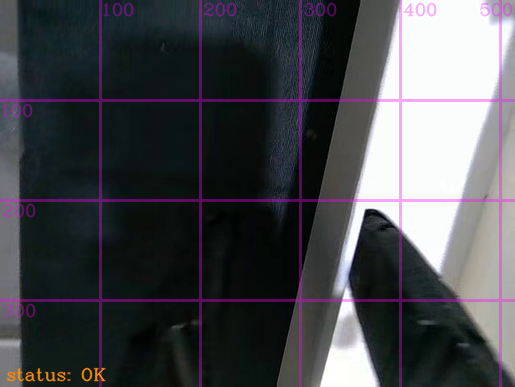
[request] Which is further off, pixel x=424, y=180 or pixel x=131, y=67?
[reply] pixel x=424, y=180
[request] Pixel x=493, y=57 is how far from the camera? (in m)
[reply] 0.115
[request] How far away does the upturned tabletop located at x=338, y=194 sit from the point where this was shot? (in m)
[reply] 0.085
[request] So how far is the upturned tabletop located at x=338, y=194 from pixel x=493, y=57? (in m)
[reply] 0.086
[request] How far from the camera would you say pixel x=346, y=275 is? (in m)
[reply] 0.085
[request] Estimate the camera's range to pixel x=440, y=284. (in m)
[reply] 0.066
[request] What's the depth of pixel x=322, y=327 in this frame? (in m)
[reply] 0.084
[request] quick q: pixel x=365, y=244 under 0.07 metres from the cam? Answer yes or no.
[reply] No
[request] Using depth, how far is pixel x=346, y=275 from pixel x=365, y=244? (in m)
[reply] 0.010
